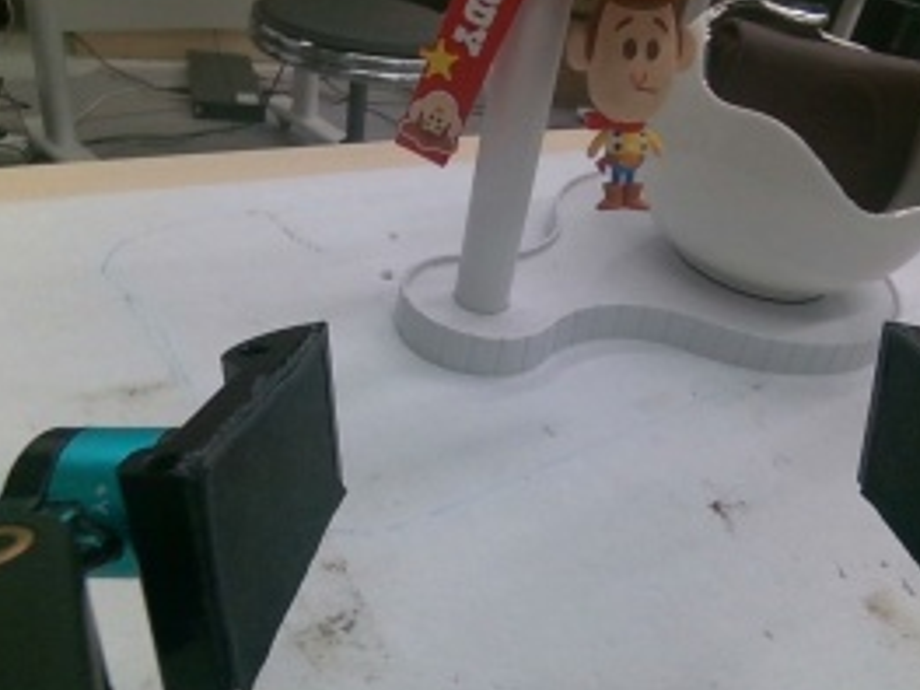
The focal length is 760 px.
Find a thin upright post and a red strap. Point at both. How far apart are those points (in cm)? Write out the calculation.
Thin upright post: pixel (515, 138), depth ≈ 24.0 cm
Red strap: pixel (466, 50), depth ≈ 20.8 cm
Gap in the image plane ≈ 1.9 cm
Depth gap = 24.0 − 20.8 = 3.2 cm
Total distance = √(gap in the image plane² + depth gap²) = √(1.9² + 3.2²) = 3.7 cm
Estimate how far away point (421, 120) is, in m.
0.218
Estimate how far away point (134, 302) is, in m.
0.256
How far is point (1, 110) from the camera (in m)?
1.675
